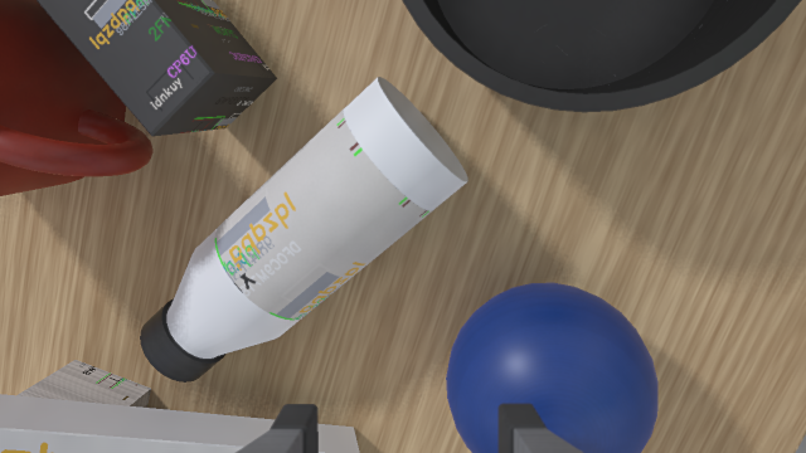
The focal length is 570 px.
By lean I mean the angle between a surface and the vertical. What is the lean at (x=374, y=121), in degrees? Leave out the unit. 62
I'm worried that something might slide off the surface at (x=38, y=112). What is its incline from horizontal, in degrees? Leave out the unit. 90
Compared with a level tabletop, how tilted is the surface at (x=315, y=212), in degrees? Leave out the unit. 5
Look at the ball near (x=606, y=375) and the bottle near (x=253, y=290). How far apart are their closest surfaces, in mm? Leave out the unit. 35
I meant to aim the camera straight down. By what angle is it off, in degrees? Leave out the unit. 16
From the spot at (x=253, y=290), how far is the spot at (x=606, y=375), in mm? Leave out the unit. 111
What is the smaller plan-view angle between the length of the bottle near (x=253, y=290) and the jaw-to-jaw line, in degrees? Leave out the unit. 41
